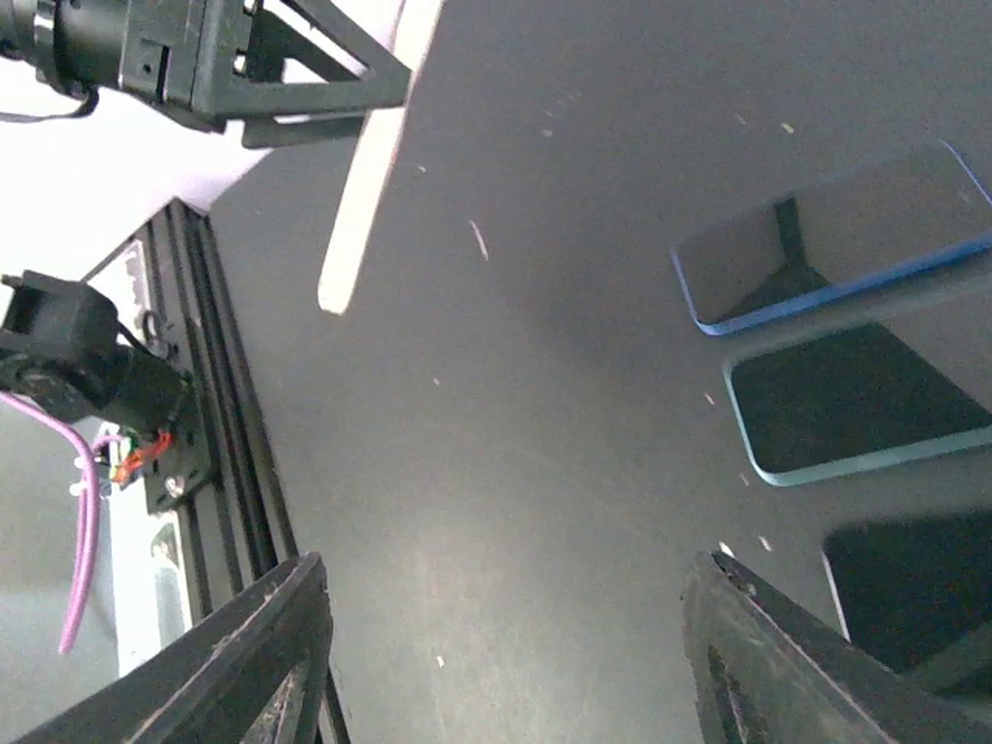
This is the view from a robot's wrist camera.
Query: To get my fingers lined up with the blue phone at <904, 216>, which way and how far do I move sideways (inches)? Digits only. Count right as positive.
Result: 8.1
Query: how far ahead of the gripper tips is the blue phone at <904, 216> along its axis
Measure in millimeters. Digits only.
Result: 244
